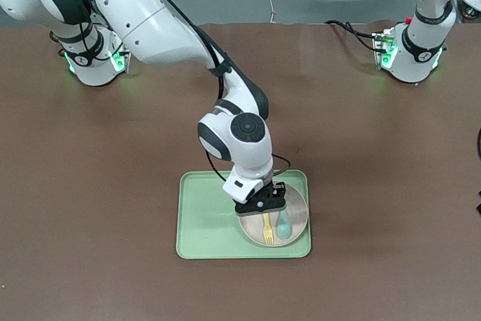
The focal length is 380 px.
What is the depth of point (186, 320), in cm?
103.1
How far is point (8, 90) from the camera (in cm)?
130.6
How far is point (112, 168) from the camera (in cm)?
119.6
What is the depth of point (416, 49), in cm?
116.9
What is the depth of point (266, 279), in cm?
106.4
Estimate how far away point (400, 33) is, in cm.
121.3
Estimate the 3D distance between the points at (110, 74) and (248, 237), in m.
0.738
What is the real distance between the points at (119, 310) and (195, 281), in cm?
21.5
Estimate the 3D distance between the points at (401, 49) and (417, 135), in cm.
27.2
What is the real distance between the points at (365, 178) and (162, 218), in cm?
62.0
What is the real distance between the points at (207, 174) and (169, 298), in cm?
37.9
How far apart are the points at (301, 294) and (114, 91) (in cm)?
89.2
